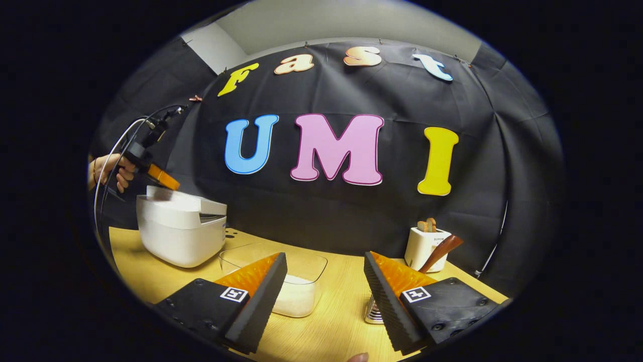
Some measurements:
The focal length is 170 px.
Looking through the camera, point (366,68) is about 60.1 cm away.
Looking through the camera, point (402,133) is about 56.4 cm away.
Looking through the camera, point (312,267) is about 48.9 cm away.
Looking through the camera, the white toaster at (427,241) is about 40.0 cm away.
Looking through the camera, point (414,143) is about 55.2 cm away.
